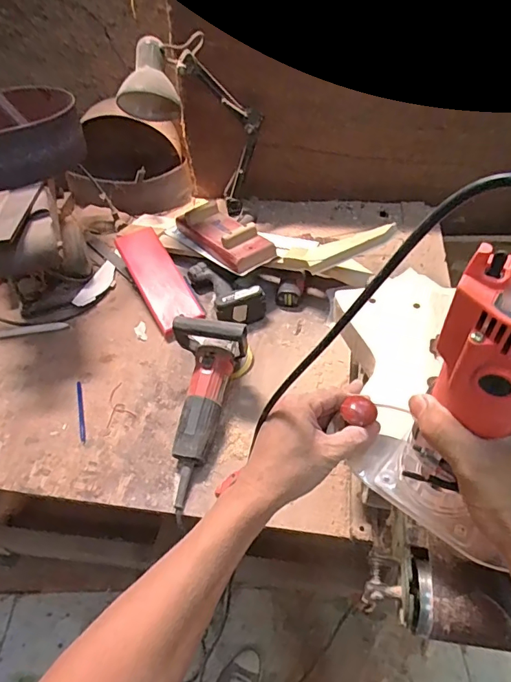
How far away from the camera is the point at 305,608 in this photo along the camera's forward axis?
126.3 centimetres

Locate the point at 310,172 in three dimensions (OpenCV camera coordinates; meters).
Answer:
(0.138, -0.425, 1.159)

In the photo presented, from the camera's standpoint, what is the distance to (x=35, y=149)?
84.2cm

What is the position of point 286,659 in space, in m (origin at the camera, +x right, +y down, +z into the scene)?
(0.078, 0.806, 1.162)

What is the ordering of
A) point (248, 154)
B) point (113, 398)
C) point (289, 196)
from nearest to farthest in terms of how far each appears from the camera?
point (113, 398), point (248, 154), point (289, 196)

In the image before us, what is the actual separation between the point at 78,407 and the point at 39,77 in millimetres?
878

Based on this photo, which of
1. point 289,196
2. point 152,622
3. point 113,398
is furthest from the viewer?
point 289,196

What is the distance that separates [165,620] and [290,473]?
142 millimetres

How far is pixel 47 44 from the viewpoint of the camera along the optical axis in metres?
1.094

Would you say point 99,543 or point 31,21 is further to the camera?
point 99,543

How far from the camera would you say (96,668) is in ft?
0.979

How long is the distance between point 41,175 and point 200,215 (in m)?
0.332

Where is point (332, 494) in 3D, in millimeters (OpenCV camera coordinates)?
(120, 241, 719)

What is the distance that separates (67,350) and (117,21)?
75.9cm

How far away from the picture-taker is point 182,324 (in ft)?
2.493

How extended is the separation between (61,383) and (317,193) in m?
0.783

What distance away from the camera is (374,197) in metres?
1.219

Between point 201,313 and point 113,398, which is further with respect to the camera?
point 201,313

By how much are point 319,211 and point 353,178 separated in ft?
0.380

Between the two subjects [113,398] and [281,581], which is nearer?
[113,398]

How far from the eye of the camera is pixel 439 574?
39.8 centimetres

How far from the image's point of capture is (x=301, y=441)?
0.398 m

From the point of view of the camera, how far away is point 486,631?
0.376 meters
